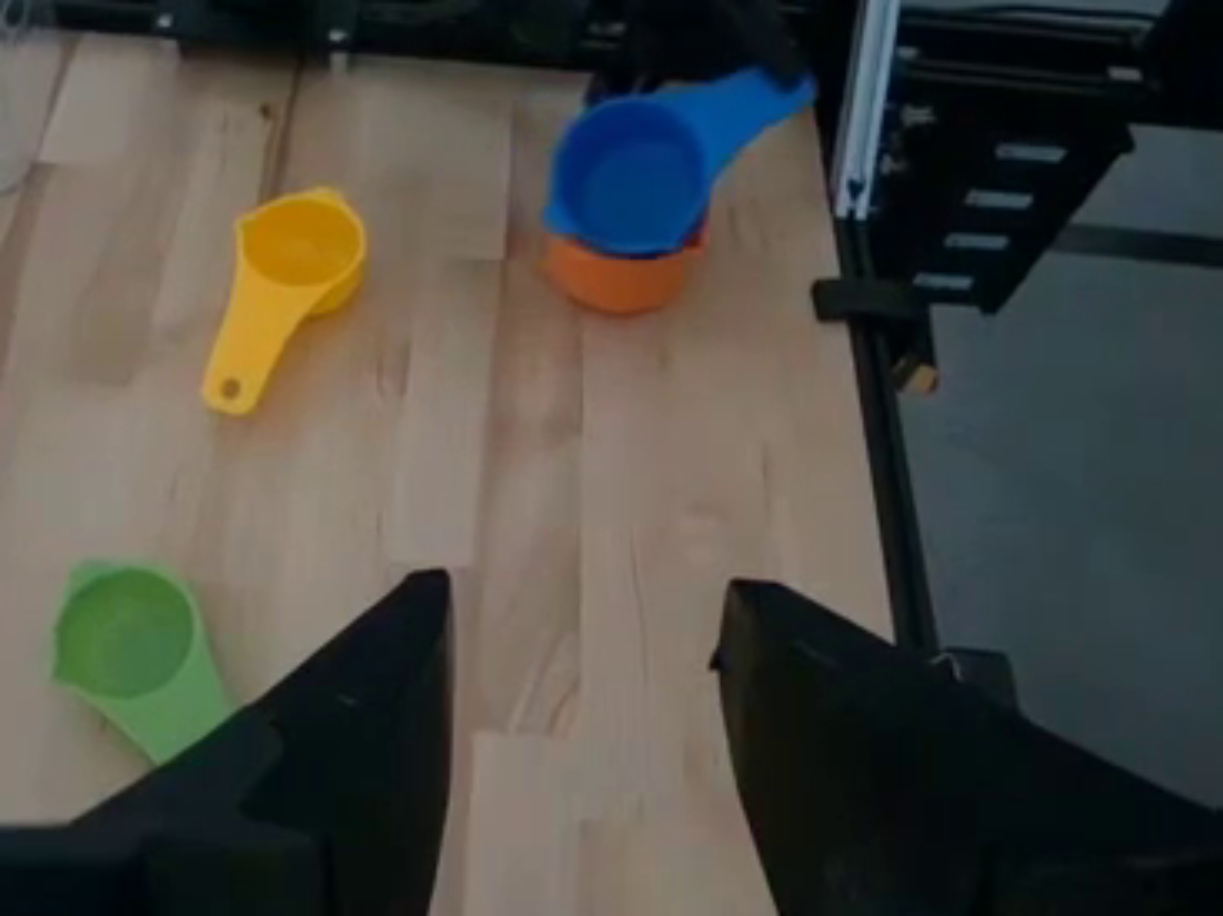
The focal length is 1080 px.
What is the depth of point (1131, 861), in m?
0.053
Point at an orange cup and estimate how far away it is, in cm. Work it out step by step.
Position in the image: (618, 284)
Edge pixels: (551, 277), (688, 268)
Apparent size = sqrt((688 - 551)^2 + (277 - 268)^2) = 137 px
Actual size: about 7.3 cm
Distance from the camera = focal length * actual size / apparent size = 1080 * 7.3 / 137 = 57.5 cm
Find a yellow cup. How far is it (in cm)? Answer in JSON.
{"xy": [301, 234], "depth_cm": 58.4}
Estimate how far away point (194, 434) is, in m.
0.544
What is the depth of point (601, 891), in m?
0.445
